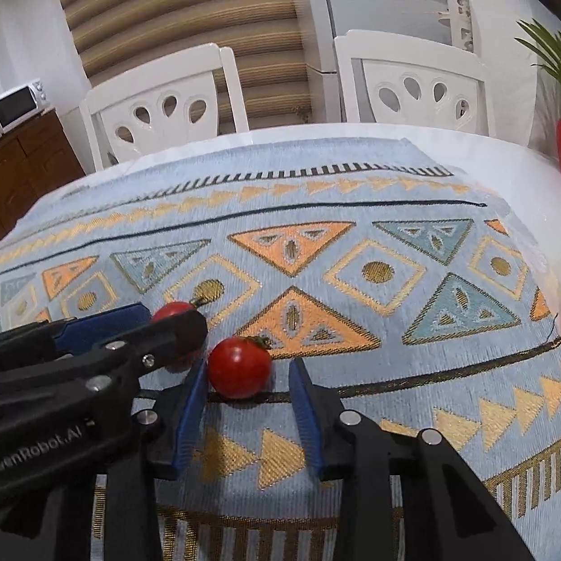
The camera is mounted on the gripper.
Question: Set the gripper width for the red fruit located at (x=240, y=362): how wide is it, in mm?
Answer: 27

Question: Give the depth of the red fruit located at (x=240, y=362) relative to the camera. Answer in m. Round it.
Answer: 0.11

